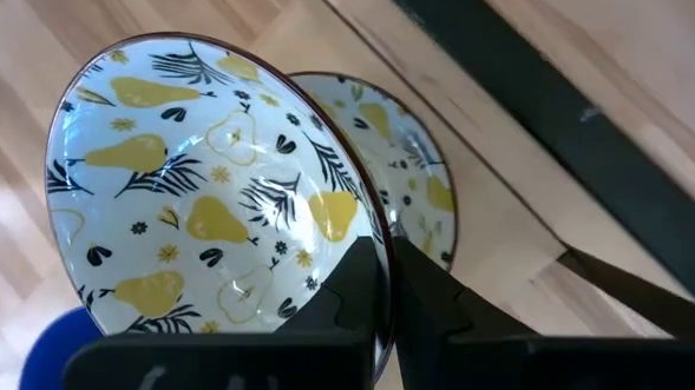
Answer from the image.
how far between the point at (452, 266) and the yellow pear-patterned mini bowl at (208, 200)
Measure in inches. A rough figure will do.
The point at (452, 266) and the yellow pear-patterned mini bowl at (208, 200) sit about 5 in from each other.

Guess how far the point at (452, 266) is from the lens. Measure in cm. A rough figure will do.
The estimated depth of the point at (452, 266) from the camera is 21 cm.

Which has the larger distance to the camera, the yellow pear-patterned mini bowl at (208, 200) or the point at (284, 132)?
Ranking the yellow pear-patterned mini bowl at (208, 200) and the point at (284, 132) by depth, the farther comes out as the yellow pear-patterned mini bowl at (208, 200).

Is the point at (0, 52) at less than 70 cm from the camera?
yes

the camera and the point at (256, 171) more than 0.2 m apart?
no

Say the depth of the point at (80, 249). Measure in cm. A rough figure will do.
Seen from the camera, the point at (80, 249) lies at a depth of 15 cm.

